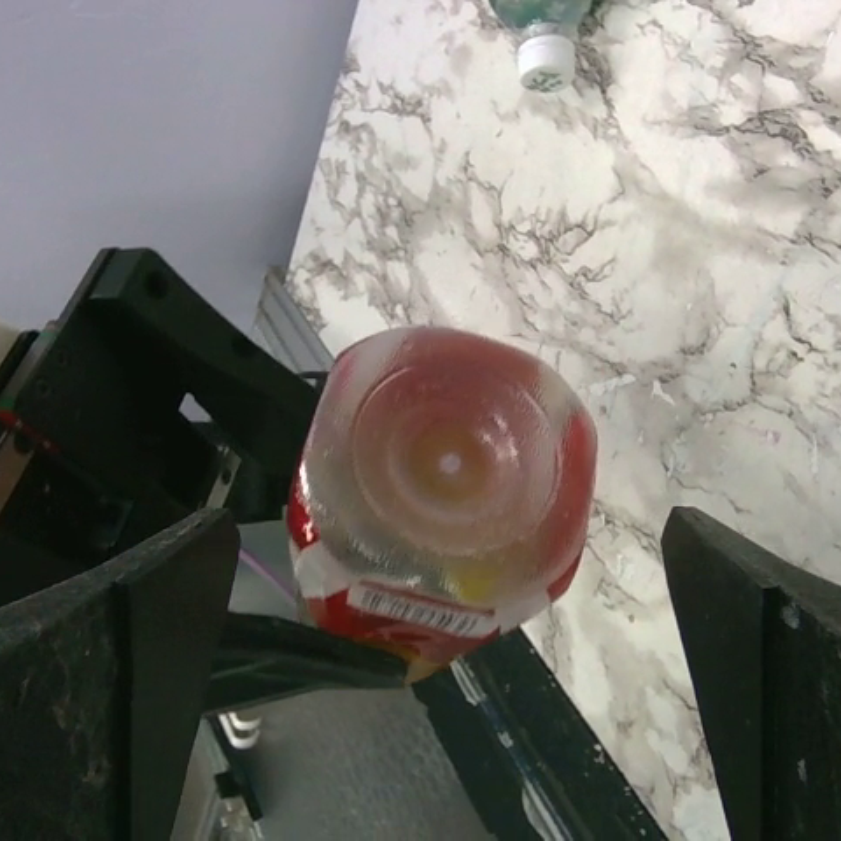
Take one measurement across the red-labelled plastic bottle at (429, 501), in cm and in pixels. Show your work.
Physical span: about 6.3 cm
Edges: (302, 459), (580, 552)
Span in the image = sqrt((580 - 302)^2 + (552 - 459)^2) = 293 px
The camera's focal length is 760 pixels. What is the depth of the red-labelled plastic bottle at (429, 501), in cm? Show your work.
Distance = focal length * physical span / span in the image = 760 * 6.3 / 293 = 16.3 cm
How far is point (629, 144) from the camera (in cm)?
40.0
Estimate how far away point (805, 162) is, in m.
0.32
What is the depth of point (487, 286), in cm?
50.0
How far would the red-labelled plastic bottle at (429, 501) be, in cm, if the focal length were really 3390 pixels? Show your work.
Distance = focal length * physical span / span in the image = 3390 * 6.3 / 293 = 72.9 cm
